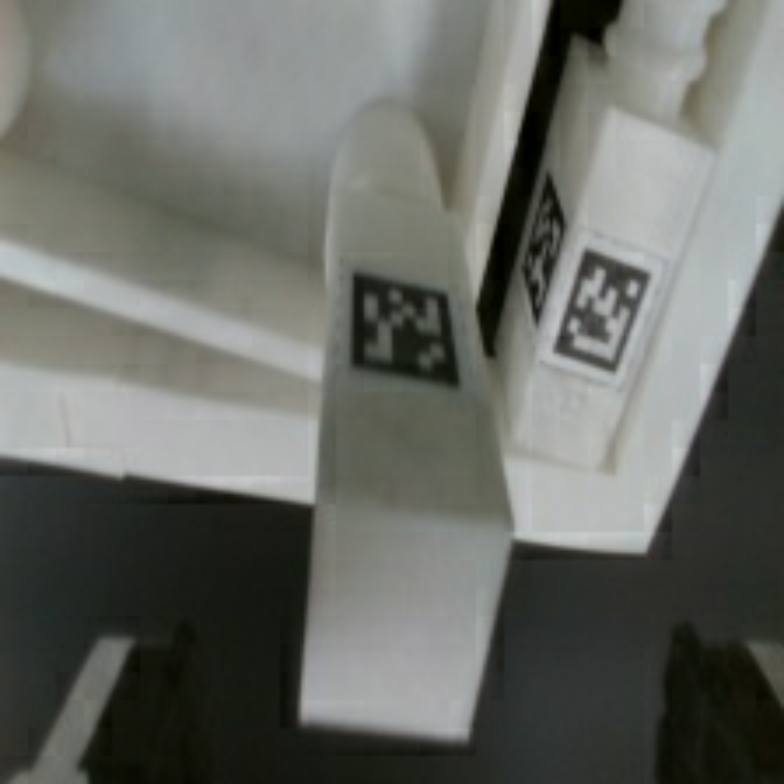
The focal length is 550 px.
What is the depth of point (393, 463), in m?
0.09
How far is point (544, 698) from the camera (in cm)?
26.5
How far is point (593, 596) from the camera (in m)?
0.24
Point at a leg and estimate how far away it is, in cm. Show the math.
Position in the image: (404, 386)
Endpoints: (322, 416), (500, 427)
Span in pixels = sqrt((500 - 322)**2 + (427 - 416)**2) = 178 px
Physical span ~ 3.1 cm
Distance = focal length * physical span / span in pixels = 550 * 3.1 / 178 = 9.6 cm
